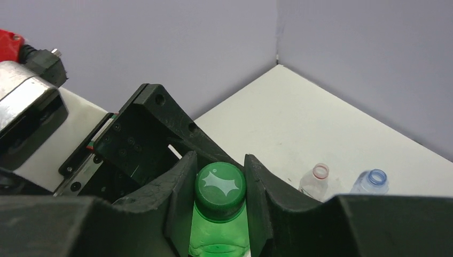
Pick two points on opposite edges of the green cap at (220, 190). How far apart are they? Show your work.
True size ≈ 3.4 cm
Endpoints: (220, 162), (220, 221)
Apparent size = 221 − 162 = 59 px
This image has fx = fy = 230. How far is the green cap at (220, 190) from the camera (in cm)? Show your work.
Depth = focal length × true size ÷ apparent size = 230 × 3.4 ÷ 59 = 13.3 cm
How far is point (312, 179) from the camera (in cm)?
50.9
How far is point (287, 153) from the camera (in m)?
0.713
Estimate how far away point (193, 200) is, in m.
0.126
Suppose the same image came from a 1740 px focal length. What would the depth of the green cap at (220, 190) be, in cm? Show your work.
Depth = focal length × true size ÷ apparent size = 1740 × 3.4 ÷ 59 = 100.3 cm
